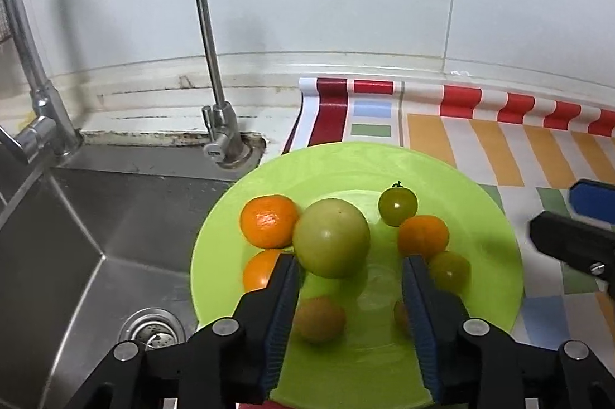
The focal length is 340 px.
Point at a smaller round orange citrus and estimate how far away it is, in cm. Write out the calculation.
Pixel: (424, 236)
Edge pixels: (397, 238), (448, 238)
Apparent span = 448 - 397 = 51 px
Real span ≈ 3.3 cm
Depth = focal length * real span / apparent span = 340 * 3.3 / 51 = 22.0 cm
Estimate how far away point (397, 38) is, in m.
0.34
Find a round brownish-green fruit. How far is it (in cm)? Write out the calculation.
Pixel: (331, 236)
Edge pixels: (331, 198), (331, 278)
Apparent span = 278 - 198 = 80 px
Real span ≈ 4.8 cm
Depth = focal length * real span / apparent span = 340 * 4.8 / 80 = 20.4 cm
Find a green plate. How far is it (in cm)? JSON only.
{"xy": [361, 374], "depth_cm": 16.0}
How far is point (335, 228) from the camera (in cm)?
19.6
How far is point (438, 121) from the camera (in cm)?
36.4
